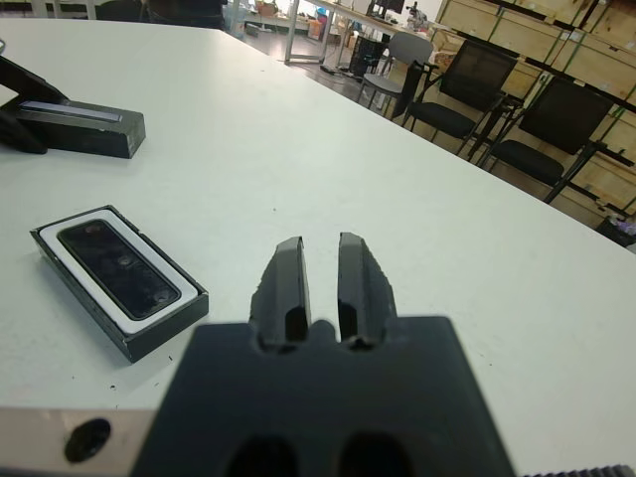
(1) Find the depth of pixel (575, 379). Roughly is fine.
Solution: 24 cm
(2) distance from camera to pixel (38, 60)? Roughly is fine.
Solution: 40 cm
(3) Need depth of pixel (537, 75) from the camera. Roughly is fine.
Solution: 226 cm
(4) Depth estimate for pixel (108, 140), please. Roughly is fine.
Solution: 28 cm
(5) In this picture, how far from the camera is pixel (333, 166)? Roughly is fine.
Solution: 41 cm
